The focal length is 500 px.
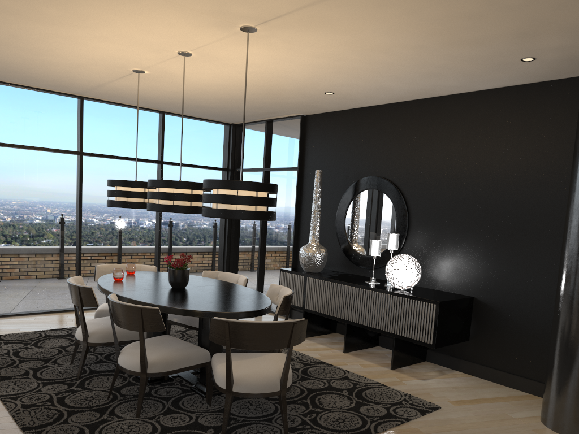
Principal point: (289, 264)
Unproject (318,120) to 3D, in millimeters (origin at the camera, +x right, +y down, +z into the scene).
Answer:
(373, -1847, 6392)

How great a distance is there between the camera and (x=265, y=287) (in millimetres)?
7308

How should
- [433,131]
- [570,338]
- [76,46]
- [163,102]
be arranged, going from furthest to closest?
[163,102] > [433,131] > [76,46] > [570,338]

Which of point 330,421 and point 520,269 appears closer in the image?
point 330,421

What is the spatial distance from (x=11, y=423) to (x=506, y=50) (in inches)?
168

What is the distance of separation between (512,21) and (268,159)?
14.5 feet

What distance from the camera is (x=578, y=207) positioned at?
3.53 meters

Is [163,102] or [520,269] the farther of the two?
[163,102]

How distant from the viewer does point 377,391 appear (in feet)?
13.8

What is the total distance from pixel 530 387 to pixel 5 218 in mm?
5921

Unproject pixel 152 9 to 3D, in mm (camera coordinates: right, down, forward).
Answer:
(-890, -1655, 3238)

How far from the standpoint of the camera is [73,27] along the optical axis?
3.69 meters

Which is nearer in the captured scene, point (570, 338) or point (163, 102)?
point (570, 338)

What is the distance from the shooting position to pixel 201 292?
4.17 metres

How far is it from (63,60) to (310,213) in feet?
10.8

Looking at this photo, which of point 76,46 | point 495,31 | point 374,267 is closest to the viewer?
point 495,31

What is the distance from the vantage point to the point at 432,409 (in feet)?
12.8

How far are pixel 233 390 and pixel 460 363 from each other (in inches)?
106

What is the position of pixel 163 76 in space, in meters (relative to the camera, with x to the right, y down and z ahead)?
(-1.26, -1.88, 4.98)

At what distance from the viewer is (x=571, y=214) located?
3.59 meters

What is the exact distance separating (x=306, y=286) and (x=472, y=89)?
2.66m

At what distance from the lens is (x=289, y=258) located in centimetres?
689

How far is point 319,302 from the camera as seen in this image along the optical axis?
5603mm
